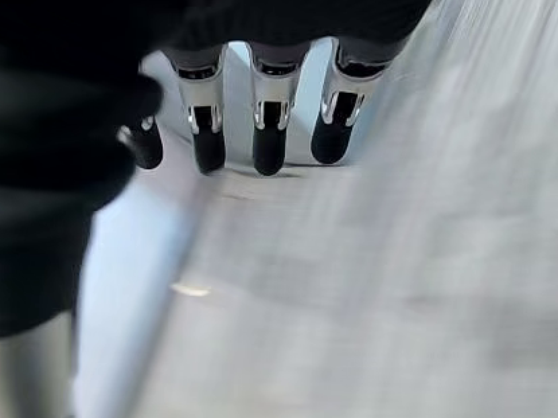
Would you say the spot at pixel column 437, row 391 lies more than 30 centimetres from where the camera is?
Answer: yes
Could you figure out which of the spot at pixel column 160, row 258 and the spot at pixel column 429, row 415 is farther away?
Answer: the spot at pixel column 160, row 258
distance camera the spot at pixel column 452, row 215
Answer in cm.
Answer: 79.1 centimetres
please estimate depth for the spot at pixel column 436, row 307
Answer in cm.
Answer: 71.3 centimetres
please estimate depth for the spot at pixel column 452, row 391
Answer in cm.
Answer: 63.1 centimetres
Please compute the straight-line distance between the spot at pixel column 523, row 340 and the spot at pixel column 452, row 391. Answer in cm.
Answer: 12.3 centimetres
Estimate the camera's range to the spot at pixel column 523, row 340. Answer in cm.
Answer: 63.1 centimetres
